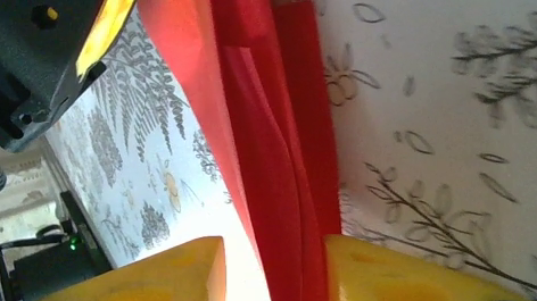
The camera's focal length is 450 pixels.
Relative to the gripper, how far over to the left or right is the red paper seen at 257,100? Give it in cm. left: 0.3 cm
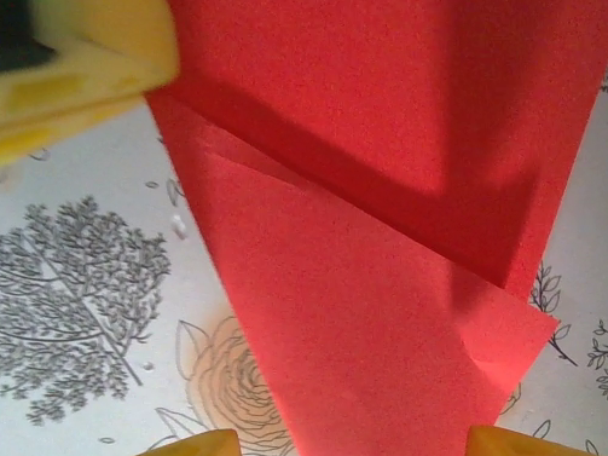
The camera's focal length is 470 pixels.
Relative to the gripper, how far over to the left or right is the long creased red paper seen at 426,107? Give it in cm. right: 1.9 cm
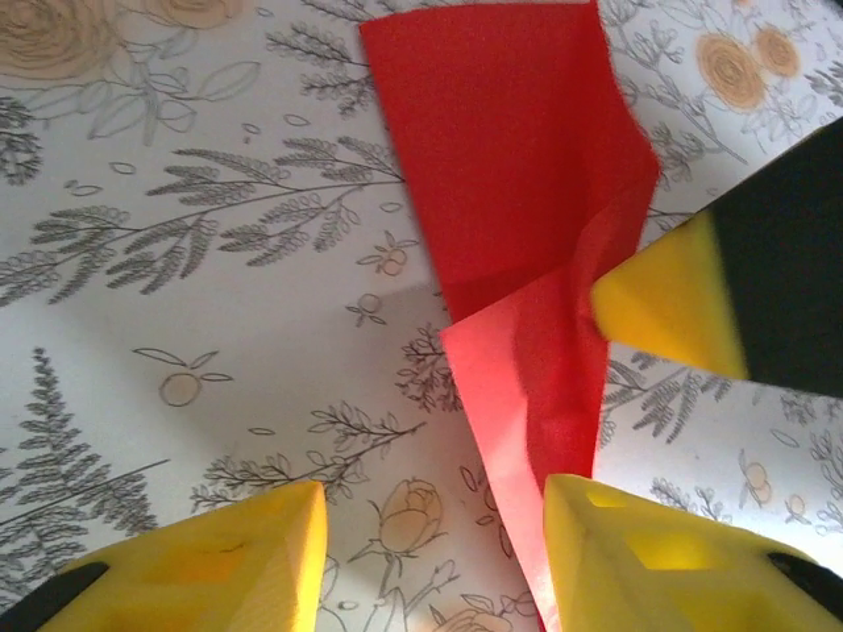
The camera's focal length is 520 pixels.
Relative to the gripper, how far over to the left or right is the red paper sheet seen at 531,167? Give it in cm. right: 3.3 cm
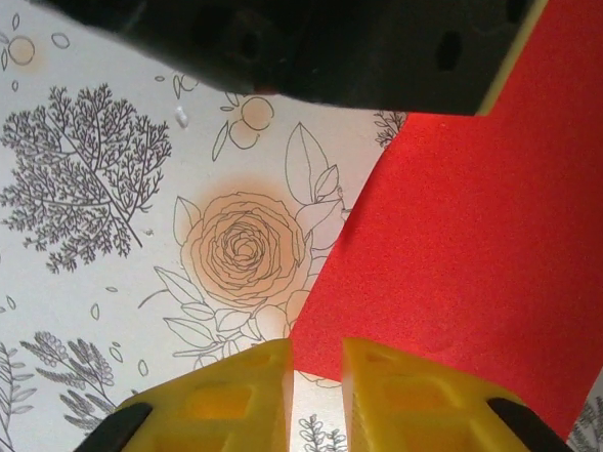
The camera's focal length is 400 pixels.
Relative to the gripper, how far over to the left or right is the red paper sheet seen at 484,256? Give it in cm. right: 5.4 cm
